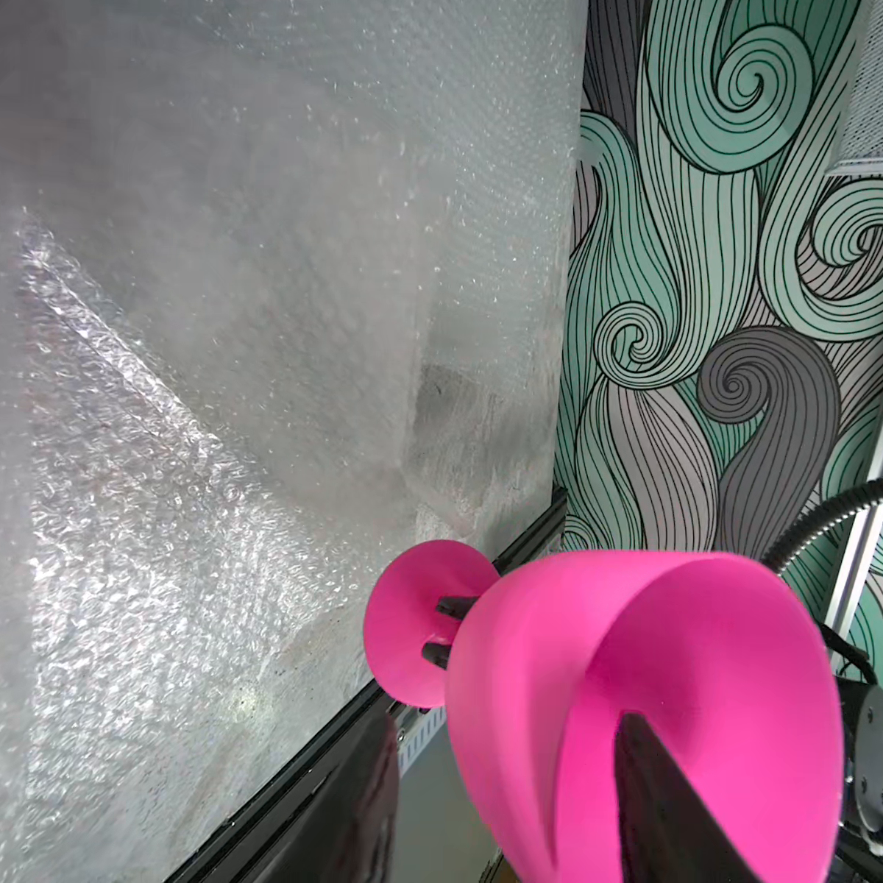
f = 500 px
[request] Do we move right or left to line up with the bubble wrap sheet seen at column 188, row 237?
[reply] Left.
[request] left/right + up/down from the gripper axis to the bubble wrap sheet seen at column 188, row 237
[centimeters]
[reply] 14.3 centimeters left and 6.7 centimeters up.
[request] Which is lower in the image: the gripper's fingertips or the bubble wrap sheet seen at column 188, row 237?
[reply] The gripper's fingertips.
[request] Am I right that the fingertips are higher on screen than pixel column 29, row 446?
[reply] No.
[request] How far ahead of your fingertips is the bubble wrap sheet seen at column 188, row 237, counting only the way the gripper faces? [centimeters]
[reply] 17.6 centimeters.
